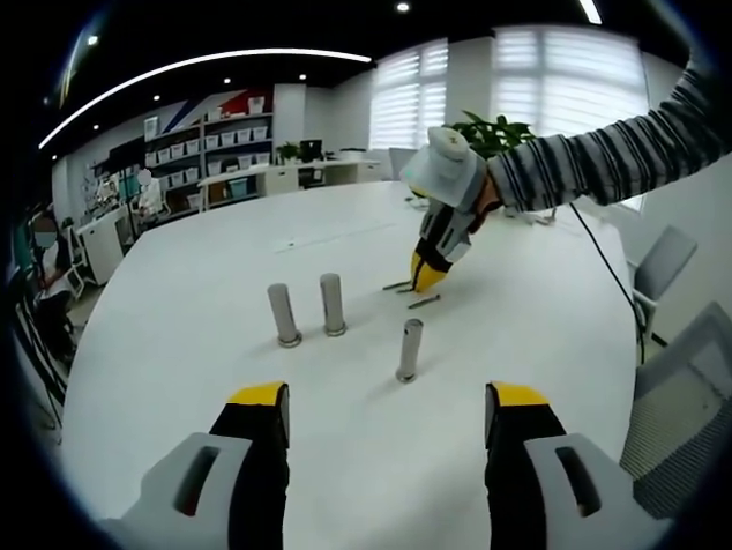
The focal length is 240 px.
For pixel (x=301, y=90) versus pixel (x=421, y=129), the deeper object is pixel (x=301, y=90).
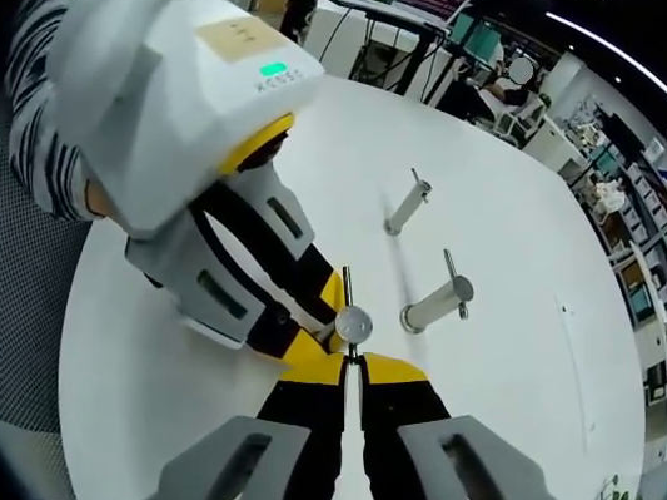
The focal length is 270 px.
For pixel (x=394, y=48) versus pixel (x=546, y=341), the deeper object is pixel (x=394, y=48).
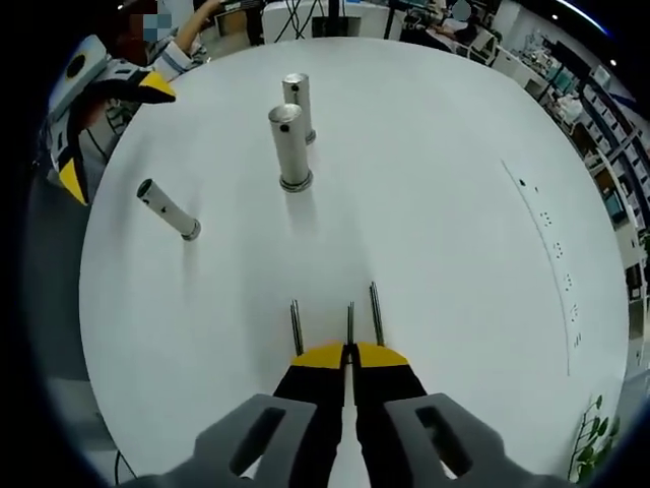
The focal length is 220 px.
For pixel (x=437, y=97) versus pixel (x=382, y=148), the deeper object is pixel (x=437, y=97).
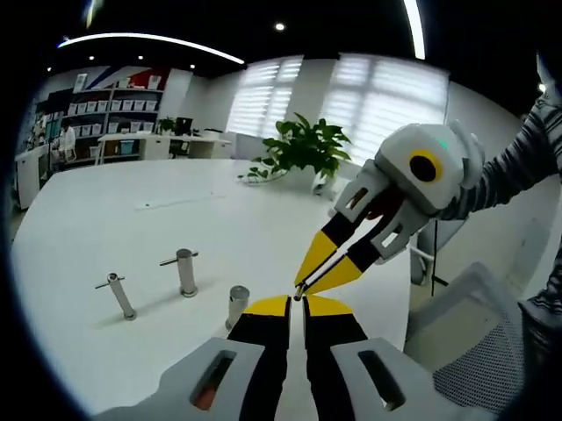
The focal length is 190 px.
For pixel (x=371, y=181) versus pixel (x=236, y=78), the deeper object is pixel (x=236, y=78).
